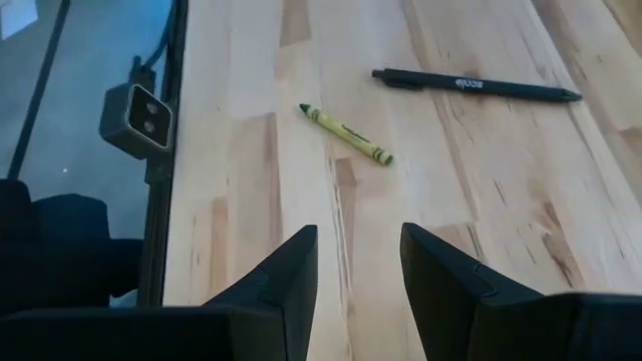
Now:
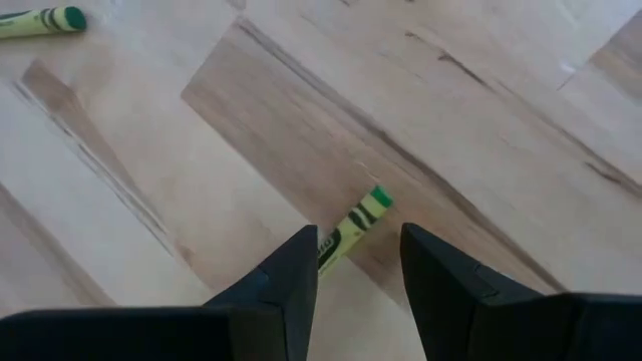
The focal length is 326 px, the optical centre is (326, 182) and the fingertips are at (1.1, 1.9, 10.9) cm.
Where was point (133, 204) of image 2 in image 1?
[342, 261]
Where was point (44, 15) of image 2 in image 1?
[377, 151]
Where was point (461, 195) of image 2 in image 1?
out of view
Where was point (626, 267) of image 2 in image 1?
out of view
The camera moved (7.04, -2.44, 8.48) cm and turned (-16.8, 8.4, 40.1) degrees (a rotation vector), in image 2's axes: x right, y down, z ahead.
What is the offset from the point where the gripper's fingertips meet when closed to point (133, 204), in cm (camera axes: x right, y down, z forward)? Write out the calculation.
Match in image 1: (342, 261)
Lens distortion: small
Without the rotation = (342, 261) rotated by (16.8, -8.4, -40.1) degrees = (312, 159)
Parallax in x = 312 - 133 = 179 px
Pixels from centre = 312 - 326 = -14 px
Depth = (focal length * move right - pixels from centre * move ahead) / parallax = (326 * 7.04 - (-14) * 8.48) / 179 = (2295.04 - (-118.72)) / 179 = 2413.76 / 179 = 13.5 cm
Right of the camera = (x - centre x) * depth / focal length = (133 - 326) * 13.5 / 326 = -8.0 cm
Down from the camera = (y - centre y) * depth / focal length = (204 - 182) * 13.5 / 326 = 0.9 cm
From the fingertips = (right, down, depth) - fingertips = (-8.0, 0.9, 13.5) - (1.1, 1.9, 10.9) = (-9.1, -1.0, 2.6) cm
If I closed now, would that point be between the fingertips? no
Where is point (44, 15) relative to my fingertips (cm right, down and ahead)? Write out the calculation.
Match in image 1: (377, 151)
Lens distortion: small
Without the rotation = (377, 151) rotated by (16.8, -8.4, -40.1) degrees = (266, 45)
Parallax in x = 266 - 44 = 222 px
Pixels from centre = 266 - 326 = -60 px
Depth = (focal length * move right - pixels from centre * move ahead) / parallax = (326 * 7.04 - (-60) * 8.48) / 222 = (2295.04 - (-508.8)) / 222 = 2803.84 / 222 = 12.6 cm
Right of the camera = (x - centre x) * depth / focal length = (44 - 326) * 12.6 / 326 = -10.9 cm
Down from the camera = (y - centre y) * depth / focal length = (15 - 182) * 12.6 / 326 = -6.5 cm
From the fingertips = (right, down, depth) - fingertips = (-10.9, -6.5, 12.6) - (1.1, 1.9, 10.9) = (-12.0, -8.4, 1.7) cm
If I closed now, would that point be between the fingertips? no
